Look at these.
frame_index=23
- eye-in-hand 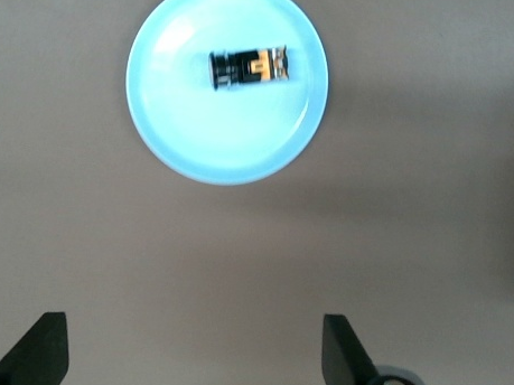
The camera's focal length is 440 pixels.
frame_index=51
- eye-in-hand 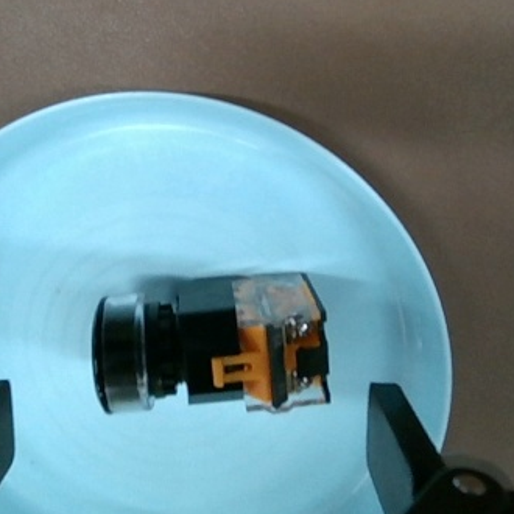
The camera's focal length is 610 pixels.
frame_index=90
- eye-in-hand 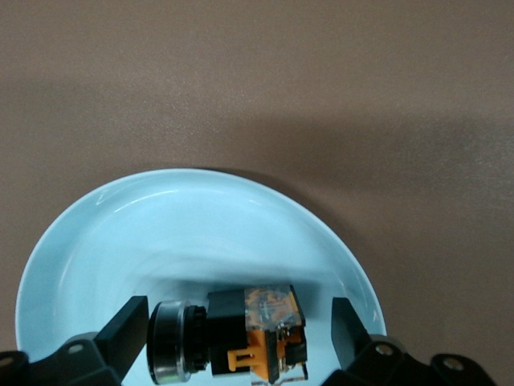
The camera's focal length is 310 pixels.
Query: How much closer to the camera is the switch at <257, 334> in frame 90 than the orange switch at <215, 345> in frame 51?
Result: 4.1 cm
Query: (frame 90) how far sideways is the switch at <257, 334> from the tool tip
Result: right: 1.0 cm
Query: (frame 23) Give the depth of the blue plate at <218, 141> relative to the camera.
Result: 42.8 cm
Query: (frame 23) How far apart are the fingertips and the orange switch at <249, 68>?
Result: 26.3 cm
